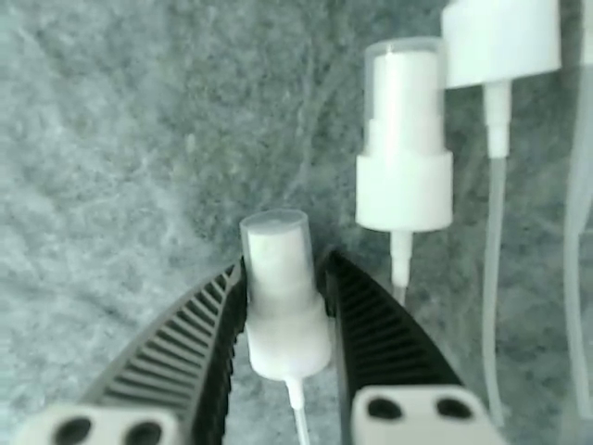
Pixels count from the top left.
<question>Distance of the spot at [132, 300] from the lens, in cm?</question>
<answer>I'd estimate 12.4 cm.</answer>
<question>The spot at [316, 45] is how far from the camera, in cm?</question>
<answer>Depth: 9.9 cm.</answer>
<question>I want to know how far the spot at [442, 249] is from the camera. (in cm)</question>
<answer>Close to 11.6 cm.</answer>
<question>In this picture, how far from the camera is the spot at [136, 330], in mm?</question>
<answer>About 128 mm from the camera.</answer>
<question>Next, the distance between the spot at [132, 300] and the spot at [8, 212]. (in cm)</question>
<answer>About 4.1 cm, straight-line.</answer>
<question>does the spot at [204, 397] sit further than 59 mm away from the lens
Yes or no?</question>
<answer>yes</answer>
